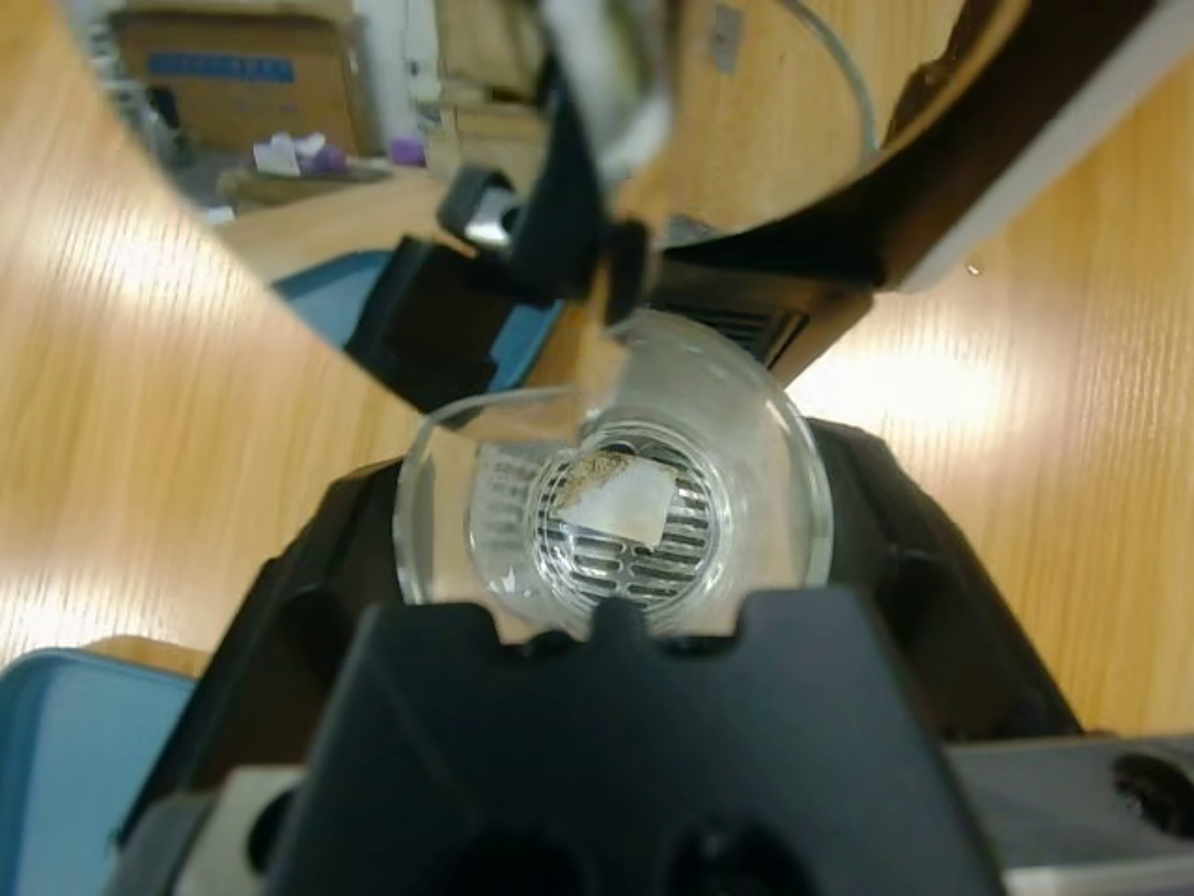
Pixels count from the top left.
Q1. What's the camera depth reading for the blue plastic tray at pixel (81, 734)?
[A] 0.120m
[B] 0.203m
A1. [B]

